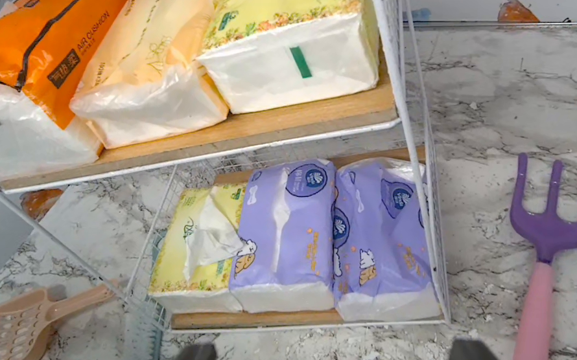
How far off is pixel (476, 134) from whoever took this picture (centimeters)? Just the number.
50.5
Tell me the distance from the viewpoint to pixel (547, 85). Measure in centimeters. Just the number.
50.7
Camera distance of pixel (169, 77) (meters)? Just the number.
0.239
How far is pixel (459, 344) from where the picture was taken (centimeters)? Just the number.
9.4
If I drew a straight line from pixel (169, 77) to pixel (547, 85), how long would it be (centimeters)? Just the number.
47.4
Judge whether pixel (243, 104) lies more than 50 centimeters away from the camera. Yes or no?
no
